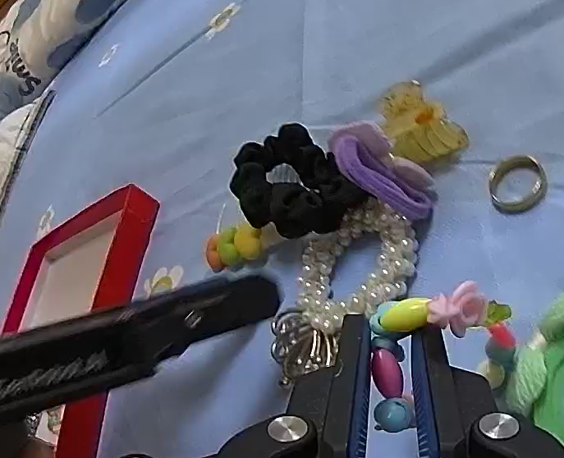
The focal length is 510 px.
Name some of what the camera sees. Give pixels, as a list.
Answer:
- bead string [387, 364]

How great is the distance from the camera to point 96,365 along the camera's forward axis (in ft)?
0.426

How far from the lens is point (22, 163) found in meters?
0.841

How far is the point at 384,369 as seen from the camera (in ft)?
0.385

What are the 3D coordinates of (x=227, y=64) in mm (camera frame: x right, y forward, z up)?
(-50, 416, 138)

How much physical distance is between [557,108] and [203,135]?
0.266m

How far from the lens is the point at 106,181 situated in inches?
19.20

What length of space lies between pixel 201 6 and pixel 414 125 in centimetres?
43.7

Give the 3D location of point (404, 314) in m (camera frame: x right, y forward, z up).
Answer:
(0.029, 0.119, -0.021)

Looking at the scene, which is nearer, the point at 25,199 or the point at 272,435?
the point at 272,435

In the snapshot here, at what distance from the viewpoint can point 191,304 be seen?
0.560 feet

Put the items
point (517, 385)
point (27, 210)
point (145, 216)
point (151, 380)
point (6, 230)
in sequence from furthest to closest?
1. point (6, 230)
2. point (27, 210)
3. point (145, 216)
4. point (151, 380)
5. point (517, 385)

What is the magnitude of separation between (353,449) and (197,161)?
312mm

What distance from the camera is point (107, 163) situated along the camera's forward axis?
0.506 m

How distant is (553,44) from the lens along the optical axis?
7.69 inches

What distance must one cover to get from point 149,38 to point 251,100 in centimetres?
35.5

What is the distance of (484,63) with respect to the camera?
0.220m

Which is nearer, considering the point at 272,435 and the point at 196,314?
the point at 272,435
